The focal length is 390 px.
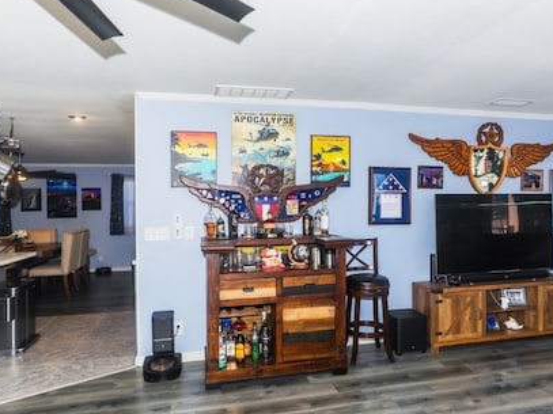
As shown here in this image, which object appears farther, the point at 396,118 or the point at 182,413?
the point at 396,118

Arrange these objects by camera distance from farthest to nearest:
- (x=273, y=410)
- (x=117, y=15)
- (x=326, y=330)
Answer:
(x=326, y=330) → (x=273, y=410) → (x=117, y=15)

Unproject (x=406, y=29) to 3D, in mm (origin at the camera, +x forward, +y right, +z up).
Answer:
(2268, 772, 1046)

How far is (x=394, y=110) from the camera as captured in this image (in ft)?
13.3

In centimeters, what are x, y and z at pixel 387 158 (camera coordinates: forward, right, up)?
(404, 117, 51)

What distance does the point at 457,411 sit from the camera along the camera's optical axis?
2632mm

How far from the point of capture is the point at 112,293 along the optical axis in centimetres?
671

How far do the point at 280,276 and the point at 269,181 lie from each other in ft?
3.22

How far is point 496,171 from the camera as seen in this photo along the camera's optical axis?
425 centimetres

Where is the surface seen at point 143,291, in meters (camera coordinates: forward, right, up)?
(3.60, -1.19, -0.76)

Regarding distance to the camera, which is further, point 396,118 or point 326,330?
point 396,118

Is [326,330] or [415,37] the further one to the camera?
[326,330]

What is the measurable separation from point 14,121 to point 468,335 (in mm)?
5565

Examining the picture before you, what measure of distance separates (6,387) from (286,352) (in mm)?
2241

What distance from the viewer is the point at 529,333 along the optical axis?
3.84m

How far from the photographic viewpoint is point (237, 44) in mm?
2519

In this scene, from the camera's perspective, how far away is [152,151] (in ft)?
11.9

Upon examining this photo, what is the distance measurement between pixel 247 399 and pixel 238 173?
194cm

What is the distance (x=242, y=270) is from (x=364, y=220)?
1.47m

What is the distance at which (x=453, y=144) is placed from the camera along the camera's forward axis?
4145 millimetres

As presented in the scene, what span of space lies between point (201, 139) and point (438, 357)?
3.00 meters

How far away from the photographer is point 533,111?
424 centimetres

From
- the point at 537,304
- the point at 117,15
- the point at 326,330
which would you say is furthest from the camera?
the point at 537,304
